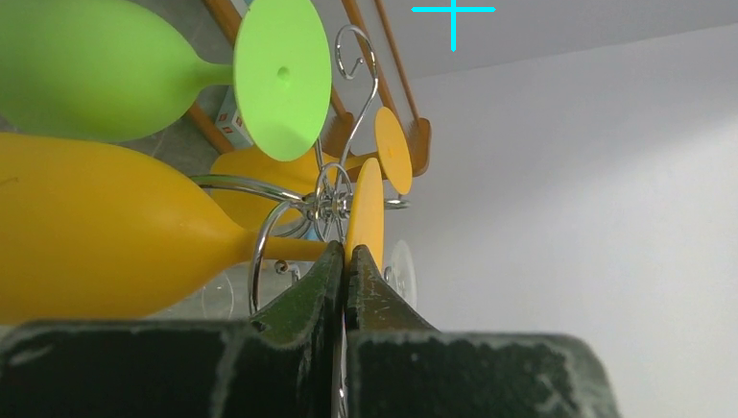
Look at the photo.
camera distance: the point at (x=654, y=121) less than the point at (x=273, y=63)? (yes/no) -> No
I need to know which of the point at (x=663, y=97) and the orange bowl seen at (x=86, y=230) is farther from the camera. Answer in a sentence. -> The point at (x=663, y=97) sits farther back.
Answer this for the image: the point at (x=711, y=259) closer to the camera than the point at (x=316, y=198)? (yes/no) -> No
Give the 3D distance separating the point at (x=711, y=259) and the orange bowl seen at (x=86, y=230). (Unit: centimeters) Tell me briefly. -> About 83.9 centimeters, straight-line.
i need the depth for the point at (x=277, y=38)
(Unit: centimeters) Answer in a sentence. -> The depth is 17.2 centimeters.
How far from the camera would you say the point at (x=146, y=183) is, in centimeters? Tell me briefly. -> 15.6 centimeters from the camera.
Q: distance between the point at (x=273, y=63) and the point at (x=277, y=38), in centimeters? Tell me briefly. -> Estimated: 1.1 centimeters.
